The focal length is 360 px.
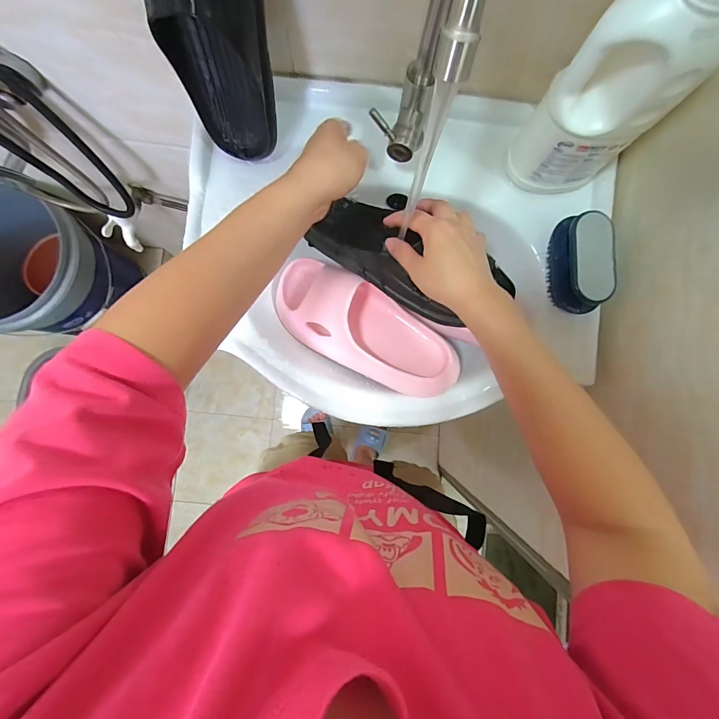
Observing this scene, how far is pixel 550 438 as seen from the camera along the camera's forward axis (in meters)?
0.271

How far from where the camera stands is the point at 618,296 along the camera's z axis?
427mm

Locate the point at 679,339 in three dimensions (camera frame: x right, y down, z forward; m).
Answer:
(0.308, -0.020, 0.350)

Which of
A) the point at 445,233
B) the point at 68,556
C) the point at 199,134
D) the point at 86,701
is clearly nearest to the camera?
the point at 86,701

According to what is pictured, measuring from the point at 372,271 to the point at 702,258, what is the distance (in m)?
0.307

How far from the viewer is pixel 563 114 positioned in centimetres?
33.7

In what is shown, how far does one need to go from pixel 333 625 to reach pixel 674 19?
17.11 inches

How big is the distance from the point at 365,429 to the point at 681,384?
0.941 meters

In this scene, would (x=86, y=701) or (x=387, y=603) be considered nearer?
(x=86, y=701)

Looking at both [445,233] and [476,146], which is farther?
[476,146]

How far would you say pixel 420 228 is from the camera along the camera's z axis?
13.19 inches

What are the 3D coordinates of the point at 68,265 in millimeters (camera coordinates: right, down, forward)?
(-607, -196, 760)

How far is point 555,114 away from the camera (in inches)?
13.52

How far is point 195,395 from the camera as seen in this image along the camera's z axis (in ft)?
3.894

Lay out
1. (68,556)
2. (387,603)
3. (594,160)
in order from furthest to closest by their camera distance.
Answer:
1. (594,160)
2. (387,603)
3. (68,556)

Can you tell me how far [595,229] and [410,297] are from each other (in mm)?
214

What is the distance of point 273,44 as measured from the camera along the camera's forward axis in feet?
1.286

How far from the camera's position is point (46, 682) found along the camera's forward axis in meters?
0.122

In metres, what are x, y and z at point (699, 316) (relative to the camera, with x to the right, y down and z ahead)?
(0.310, -0.039, 0.332)

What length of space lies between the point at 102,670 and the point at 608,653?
23.6 cm

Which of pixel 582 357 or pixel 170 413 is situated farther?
pixel 582 357

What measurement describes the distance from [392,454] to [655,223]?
96.3 centimetres

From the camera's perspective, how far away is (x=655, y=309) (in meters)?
0.379
